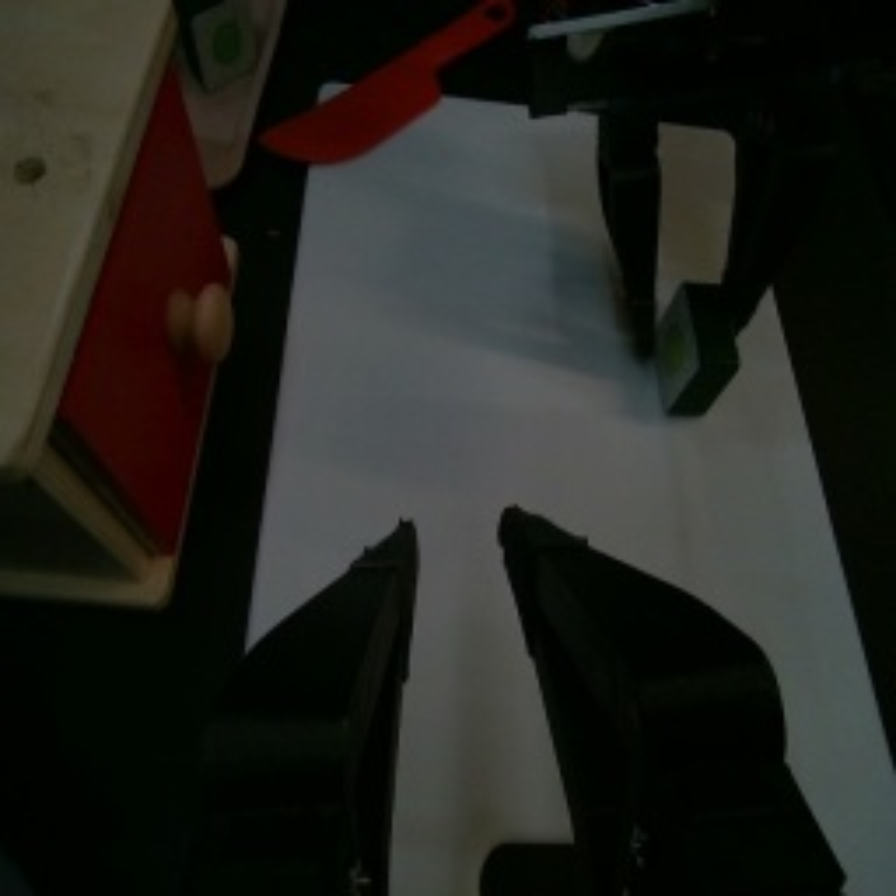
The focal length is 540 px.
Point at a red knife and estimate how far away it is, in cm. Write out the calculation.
Pixel: (386, 103)
Opposite edges: (384, 67), (415, 118)
Apparent size = √((415 − 384)² + (118 − 67)²) = 60 px
Real size ≈ 3.7 cm
Distance = focal length × real size ÷ apparent size = 540 × 3.7 ÷ 60 = 33.3 cm
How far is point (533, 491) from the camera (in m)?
0.260
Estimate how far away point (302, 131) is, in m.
0.322
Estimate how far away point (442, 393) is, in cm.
27.3
